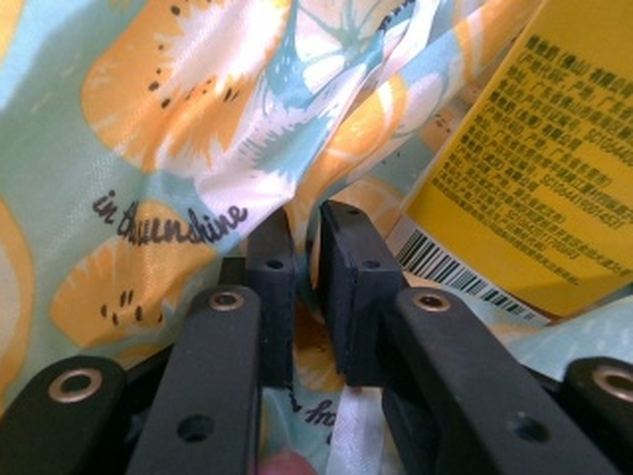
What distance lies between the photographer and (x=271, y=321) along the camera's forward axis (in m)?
0.083

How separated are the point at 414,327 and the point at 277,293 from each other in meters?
0.026

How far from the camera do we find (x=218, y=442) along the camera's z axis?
0.161 ft

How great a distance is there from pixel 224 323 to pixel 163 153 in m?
0.040

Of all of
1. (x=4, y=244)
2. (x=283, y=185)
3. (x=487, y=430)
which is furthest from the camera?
(x=283, y=185)

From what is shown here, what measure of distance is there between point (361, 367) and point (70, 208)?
0.211 ft

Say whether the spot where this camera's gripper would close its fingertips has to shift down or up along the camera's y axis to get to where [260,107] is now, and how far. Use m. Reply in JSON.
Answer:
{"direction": "up", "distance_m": 0.032}

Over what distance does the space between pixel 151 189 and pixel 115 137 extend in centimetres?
1.2

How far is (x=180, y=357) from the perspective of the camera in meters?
0.060

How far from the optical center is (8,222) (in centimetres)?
7.3

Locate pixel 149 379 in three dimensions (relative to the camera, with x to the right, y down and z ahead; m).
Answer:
(-0.027, 0.023, 0.066)

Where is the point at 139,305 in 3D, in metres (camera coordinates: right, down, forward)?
(-0.036, 0.014, 0.083)

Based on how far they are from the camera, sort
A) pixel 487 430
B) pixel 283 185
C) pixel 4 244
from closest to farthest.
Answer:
pixel 487 430, pixel 4 244, pixel 283 185

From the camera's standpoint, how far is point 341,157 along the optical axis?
10.6cm

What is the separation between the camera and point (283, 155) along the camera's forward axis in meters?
0.098

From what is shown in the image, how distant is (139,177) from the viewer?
84 mm

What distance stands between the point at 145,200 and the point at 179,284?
1.8cm

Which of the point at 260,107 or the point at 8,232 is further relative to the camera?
the point at 260,107

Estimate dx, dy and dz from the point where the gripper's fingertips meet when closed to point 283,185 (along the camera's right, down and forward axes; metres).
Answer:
(-0.006, -0.014, -0.017)

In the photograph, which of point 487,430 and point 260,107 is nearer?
point 487,430

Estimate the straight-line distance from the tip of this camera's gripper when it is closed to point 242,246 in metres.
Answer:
0.023

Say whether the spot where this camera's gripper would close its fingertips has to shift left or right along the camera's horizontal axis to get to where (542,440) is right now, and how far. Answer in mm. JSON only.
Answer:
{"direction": "right", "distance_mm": 27}

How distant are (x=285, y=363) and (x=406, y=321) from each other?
27 mm

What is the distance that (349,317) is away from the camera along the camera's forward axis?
0.276 feet

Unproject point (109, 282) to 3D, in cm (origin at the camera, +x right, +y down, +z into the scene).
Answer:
(-4.1, 0.9, 8.2)

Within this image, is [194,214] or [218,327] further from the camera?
[194,214]

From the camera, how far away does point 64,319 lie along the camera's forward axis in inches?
3.08
